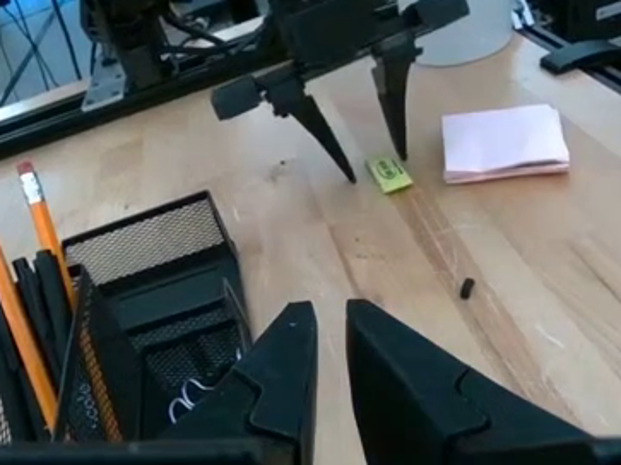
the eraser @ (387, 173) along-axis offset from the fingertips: 29.3 cm.
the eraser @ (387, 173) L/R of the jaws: Right.
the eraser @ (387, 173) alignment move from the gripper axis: 7.1 cm right, 4.8 cm down.
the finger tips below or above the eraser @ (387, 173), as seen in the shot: Below.
